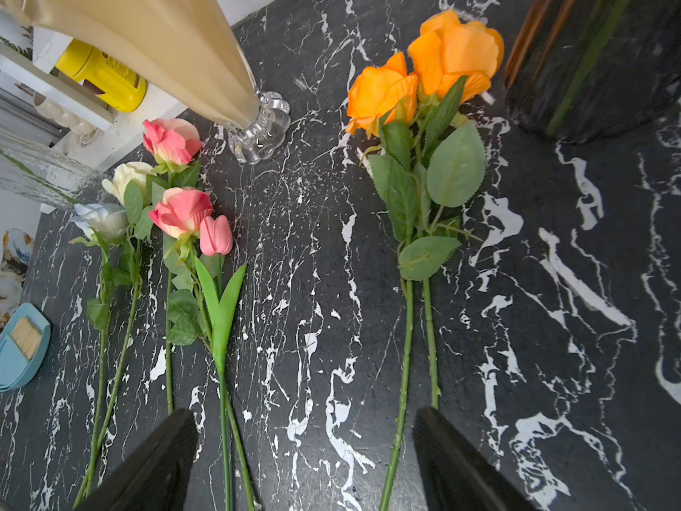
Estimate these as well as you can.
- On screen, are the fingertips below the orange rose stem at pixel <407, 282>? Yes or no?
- Yes.
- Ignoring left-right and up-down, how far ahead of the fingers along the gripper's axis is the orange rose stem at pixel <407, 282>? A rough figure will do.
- 15 cm more.
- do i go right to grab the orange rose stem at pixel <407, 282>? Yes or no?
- yes
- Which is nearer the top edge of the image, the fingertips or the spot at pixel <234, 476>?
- The fingertips are nearer the top of the image than the spot at pixel <234, 476>.
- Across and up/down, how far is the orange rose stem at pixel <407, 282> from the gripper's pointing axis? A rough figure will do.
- It's 8 cm to the right and 4 cm down in the gripper's frame.
